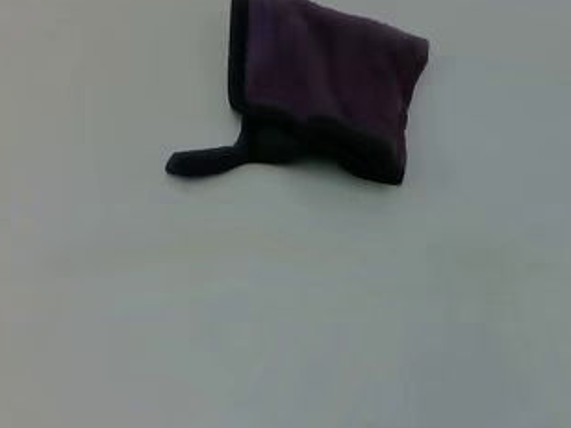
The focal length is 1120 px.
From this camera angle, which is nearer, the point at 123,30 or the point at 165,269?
the point at 165,269

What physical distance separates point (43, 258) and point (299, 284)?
0.13 m

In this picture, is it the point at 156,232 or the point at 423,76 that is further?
the point at 423,76

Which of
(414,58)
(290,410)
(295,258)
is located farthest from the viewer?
(414,58)

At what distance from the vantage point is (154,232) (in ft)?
1.90

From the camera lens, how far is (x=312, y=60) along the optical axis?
628 millimetres

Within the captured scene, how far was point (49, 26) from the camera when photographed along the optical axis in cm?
66.6

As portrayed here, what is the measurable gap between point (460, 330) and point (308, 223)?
0.323ft

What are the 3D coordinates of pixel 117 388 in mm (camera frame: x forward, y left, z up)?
(527, 78, -81)

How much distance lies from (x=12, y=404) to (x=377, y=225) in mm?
200

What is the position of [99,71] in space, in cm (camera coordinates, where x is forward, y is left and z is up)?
(64.6, 10.3, 7.9)

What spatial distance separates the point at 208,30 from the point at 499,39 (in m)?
0.17

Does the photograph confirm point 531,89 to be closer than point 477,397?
No

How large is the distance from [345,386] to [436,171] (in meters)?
0.14

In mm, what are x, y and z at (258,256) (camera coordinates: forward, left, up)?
(571, 14, -22)

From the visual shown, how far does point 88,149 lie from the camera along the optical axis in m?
0.61

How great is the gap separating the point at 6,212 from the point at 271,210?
13.4cm

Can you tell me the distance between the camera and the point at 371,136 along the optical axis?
1.942ft

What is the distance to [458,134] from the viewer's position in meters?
0.62

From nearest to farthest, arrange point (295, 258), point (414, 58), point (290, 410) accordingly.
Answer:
point (290, 410) < point (295, 258) < point (414, 58)

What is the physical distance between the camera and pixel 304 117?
1.971 ft

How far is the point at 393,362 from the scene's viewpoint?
1.753ft

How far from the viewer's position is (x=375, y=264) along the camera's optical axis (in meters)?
0.57
